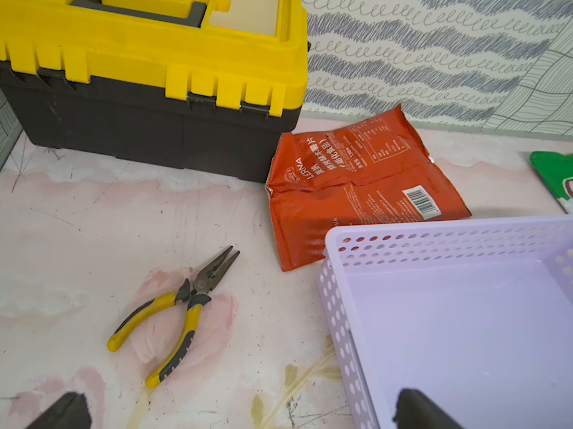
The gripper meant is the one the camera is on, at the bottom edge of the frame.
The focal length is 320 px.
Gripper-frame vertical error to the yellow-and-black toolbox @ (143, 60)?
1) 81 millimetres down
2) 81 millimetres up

2)

